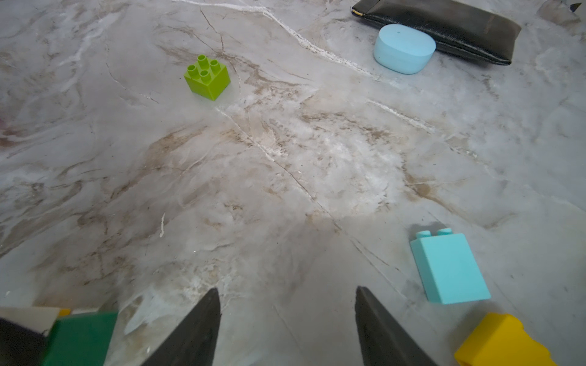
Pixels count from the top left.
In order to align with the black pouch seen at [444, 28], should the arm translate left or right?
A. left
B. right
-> B
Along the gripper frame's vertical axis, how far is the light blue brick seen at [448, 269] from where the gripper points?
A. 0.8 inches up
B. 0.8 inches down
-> B
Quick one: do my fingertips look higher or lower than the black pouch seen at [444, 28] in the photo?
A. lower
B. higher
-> A
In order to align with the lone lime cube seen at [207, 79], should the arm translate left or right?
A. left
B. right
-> A
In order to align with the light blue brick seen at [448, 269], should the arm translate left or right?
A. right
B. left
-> A
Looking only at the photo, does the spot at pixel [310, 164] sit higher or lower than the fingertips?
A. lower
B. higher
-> B
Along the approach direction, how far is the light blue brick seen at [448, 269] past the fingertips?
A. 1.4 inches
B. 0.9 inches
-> A
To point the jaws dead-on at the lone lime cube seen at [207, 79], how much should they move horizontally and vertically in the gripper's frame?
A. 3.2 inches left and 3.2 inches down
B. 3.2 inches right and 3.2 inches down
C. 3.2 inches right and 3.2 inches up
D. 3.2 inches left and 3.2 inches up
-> D
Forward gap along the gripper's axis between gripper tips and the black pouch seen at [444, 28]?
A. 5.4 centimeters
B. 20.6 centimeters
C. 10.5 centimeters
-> B
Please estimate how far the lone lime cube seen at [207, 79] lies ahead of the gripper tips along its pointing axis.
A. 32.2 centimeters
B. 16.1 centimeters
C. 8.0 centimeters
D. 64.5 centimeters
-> B
